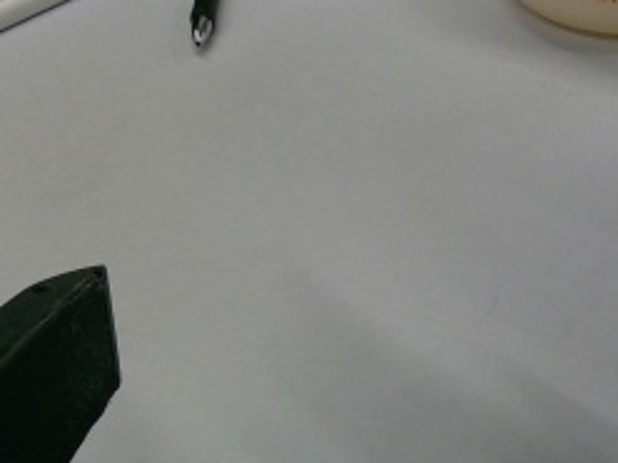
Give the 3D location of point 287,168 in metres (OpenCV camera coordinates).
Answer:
(-0.007, -0.022, 0.190)

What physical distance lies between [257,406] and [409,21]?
171 millimetres

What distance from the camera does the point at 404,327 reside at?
142mm

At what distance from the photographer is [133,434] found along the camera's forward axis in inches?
5.51

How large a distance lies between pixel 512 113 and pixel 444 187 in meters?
0.040

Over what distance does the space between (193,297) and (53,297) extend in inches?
3.39

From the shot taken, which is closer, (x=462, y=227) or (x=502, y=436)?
(x=502, y=436)

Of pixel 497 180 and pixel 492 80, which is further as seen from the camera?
pixel 492 80

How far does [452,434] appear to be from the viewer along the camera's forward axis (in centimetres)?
12.2

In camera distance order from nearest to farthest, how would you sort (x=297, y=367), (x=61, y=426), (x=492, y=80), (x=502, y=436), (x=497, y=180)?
(x=61, y=426), (x=502, y=436), (x=297, y=367), (x=497, y=180), (x=492, y=80)

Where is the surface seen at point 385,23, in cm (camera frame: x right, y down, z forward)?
(3.3, -8.8, 23.1)

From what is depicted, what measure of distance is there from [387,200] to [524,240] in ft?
0.140

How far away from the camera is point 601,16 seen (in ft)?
0.597

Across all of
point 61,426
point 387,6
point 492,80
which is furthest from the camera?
point 387,6

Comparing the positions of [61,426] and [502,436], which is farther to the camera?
[502,436]

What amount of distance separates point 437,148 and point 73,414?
13.9 cm

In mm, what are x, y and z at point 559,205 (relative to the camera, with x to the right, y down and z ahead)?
(73, -8, 155)

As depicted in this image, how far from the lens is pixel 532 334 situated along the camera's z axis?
5.20 inches

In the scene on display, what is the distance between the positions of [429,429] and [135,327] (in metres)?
0.089

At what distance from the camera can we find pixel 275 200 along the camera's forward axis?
181 mm

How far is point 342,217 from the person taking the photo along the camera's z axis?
170mm

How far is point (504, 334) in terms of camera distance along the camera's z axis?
0.134 m

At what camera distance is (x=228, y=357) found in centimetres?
14.8
